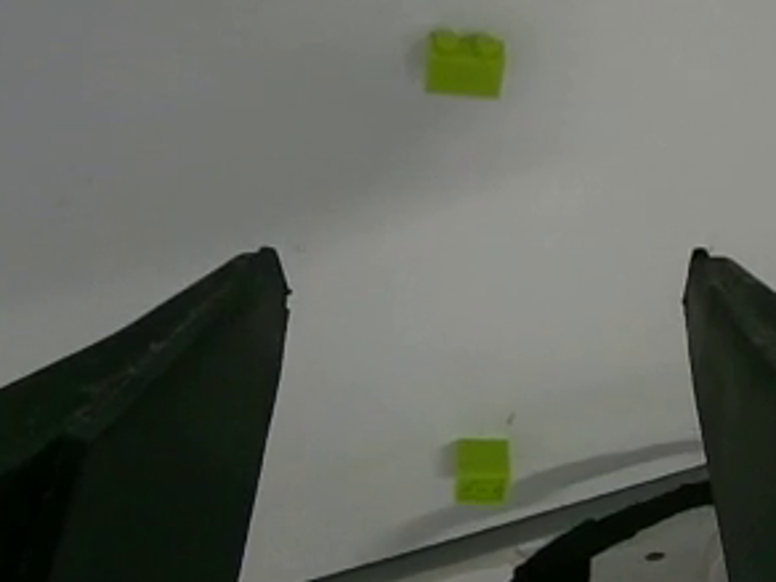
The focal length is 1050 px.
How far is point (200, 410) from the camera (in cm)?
11.0
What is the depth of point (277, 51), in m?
0.215
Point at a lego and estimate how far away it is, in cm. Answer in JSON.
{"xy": [469, 62], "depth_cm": 21.1}
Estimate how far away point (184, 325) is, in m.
0.112
